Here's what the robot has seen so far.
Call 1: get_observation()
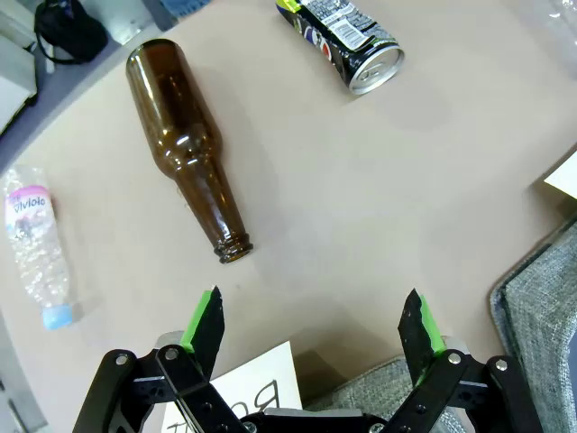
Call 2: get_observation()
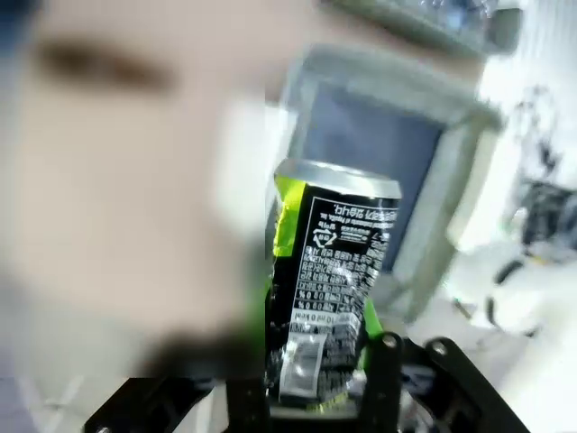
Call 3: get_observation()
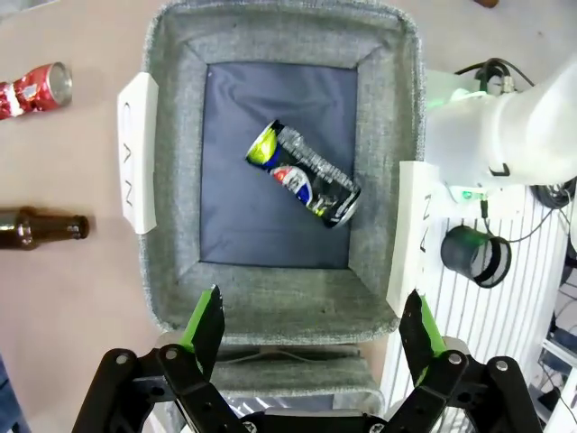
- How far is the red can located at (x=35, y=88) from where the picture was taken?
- 25.6 cm
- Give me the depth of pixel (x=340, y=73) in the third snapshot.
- 33.8 cm
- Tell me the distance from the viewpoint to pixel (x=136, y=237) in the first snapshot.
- 25.1 cm
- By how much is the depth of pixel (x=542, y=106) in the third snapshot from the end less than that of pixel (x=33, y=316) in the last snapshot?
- 7.1 cm
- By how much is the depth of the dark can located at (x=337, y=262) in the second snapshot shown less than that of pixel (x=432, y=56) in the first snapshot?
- 14.6 cm
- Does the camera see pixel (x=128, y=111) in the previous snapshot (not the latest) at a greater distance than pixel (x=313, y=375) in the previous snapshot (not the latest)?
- yes
